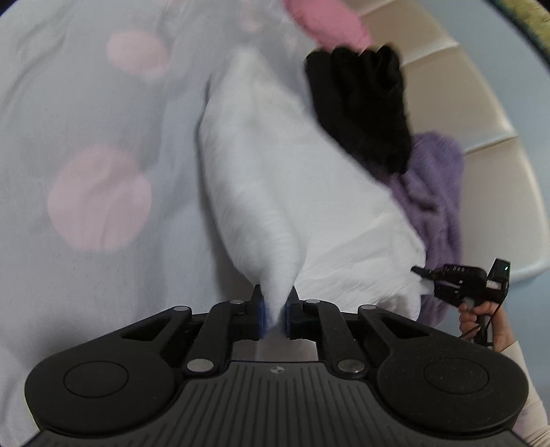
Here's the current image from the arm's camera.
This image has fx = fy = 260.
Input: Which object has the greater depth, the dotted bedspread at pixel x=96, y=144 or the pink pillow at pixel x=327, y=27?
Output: That's the pink pillow.
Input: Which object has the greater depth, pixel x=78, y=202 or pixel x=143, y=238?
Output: That's pixel x=143, y=238.
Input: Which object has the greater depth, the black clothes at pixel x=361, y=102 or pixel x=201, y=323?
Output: That's the black clothes at pixel x=361, y=102.
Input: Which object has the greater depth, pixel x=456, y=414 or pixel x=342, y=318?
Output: That's pixel x=342, y=318.
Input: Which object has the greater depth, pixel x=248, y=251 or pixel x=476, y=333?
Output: That's pixel x=476, y=333.
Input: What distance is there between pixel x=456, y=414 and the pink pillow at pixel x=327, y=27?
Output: Roughly 95.7 cm.
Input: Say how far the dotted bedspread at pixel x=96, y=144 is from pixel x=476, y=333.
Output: Best guess: 51.5 cm.
